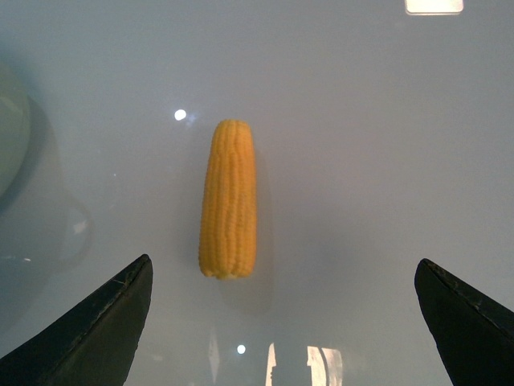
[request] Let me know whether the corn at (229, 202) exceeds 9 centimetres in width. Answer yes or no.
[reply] No.
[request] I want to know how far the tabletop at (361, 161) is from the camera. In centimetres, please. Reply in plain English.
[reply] The camera sees the tabletop at (361, 161) at a depth of 33.9 centimetres.
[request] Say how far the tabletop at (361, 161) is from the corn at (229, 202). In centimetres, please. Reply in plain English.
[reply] A string stretched from the tabletop at (361, 161) to the corn at (229, 202) would measure 15.7 centimetres.
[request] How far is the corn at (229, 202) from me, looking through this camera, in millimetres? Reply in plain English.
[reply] The camera is separated from the corn at (229, 202) by 270 millimetres.
